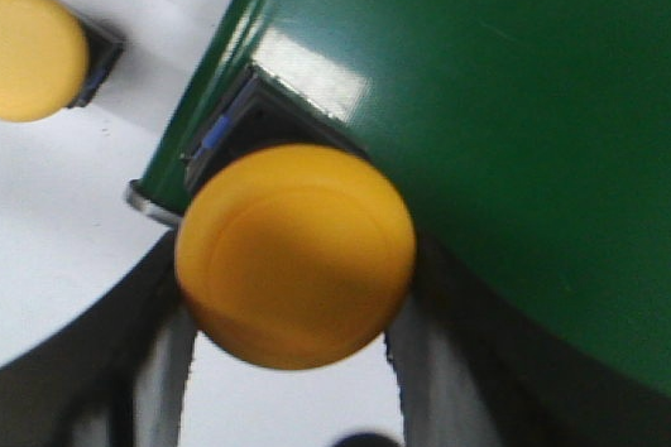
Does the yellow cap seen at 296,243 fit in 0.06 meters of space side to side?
yes

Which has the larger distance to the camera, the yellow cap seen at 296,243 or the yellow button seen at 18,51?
the yellow button

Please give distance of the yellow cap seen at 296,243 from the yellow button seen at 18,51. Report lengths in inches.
5 inches

